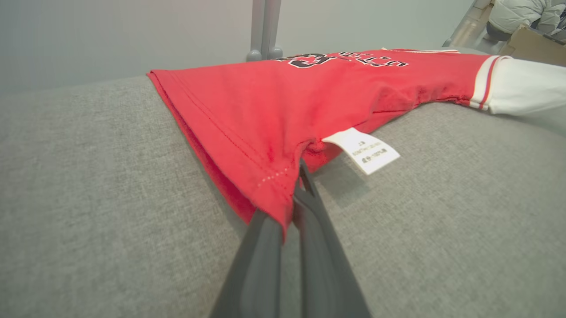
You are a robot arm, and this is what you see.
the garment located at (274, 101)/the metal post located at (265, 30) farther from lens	metal post
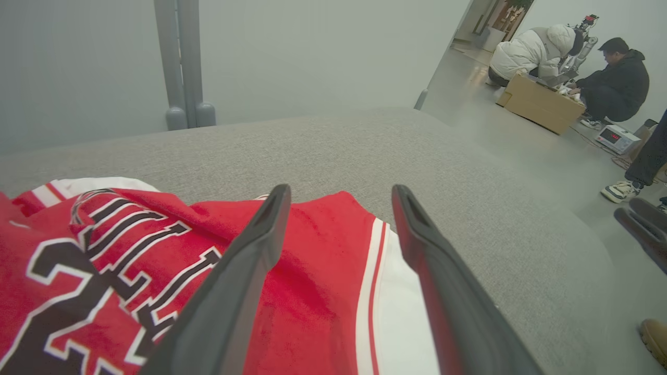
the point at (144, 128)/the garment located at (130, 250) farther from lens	point at (144, 128)
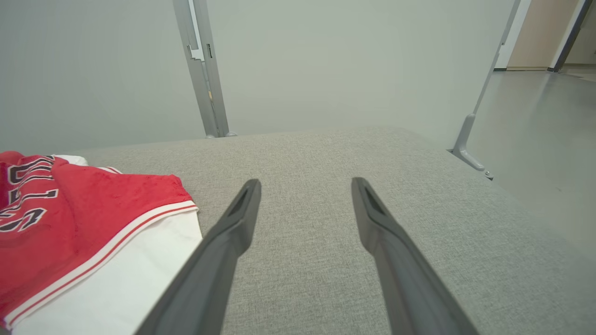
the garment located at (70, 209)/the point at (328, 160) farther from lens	point at (328, 160)
